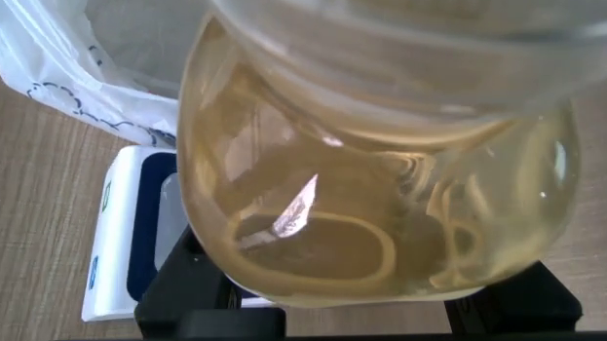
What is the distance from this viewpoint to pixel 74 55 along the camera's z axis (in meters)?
0.20

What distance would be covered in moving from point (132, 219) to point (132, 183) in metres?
0.03

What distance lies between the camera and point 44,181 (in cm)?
20.8

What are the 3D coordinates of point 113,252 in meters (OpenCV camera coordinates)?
(-0.110, 0.048, 0.182)

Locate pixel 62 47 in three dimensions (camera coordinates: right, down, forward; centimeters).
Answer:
(-15.6, -8.0, 20.2)

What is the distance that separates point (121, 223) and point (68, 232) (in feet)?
0.15

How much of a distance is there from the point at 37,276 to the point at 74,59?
0.14m

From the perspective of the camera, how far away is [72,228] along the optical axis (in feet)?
0.68

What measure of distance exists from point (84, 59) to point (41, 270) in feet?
0.45

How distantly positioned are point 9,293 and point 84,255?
39mm

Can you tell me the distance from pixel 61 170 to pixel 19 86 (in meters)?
0.07

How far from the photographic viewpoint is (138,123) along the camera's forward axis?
0.731 ft

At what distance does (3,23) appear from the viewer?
199 mm

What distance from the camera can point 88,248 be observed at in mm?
208

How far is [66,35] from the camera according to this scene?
20.3 cm

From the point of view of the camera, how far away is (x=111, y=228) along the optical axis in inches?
7.43

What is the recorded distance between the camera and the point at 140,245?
19.0 centimetres

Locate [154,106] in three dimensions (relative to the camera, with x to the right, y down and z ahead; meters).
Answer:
(-0.100, -0.043, 0.212)
